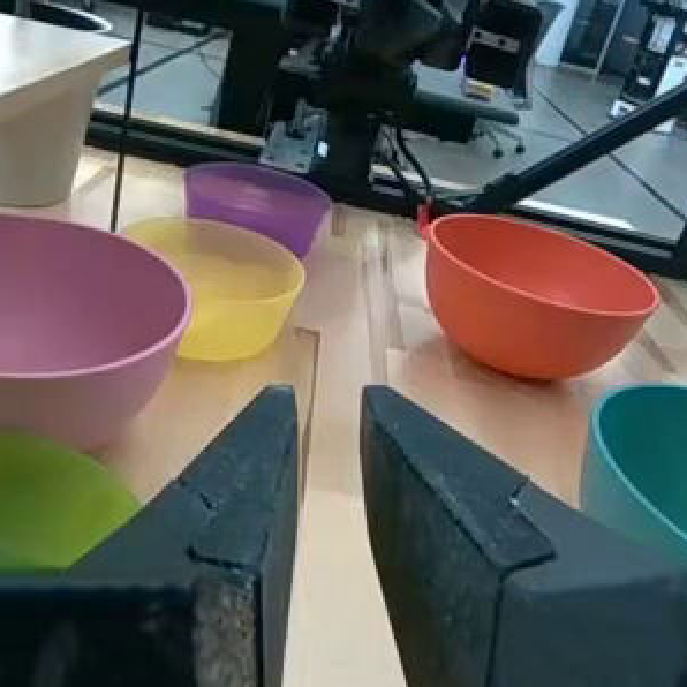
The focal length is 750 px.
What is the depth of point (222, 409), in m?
0.39
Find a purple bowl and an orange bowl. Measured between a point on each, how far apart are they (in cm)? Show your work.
Purple bowl: pixel (247, 197), depth ≈ 64.4 cm
Orange bowl: pixel (540, 303), depth ≈ 42.2 cm
Gap across the image ≈ 19.1 cm
Depth gap = 64.4 - 42.2 = 22.2 cm
Total distance = √(gap across the image² + depth gap²) = √(19.1² + 22.2²) = 29.3 cm
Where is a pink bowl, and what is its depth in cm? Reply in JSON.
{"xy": [12, 314], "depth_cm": 38.3}
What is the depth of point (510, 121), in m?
1.06
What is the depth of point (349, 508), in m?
0.34
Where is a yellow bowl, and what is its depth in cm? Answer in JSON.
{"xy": [243, 270], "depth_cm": 49.8}
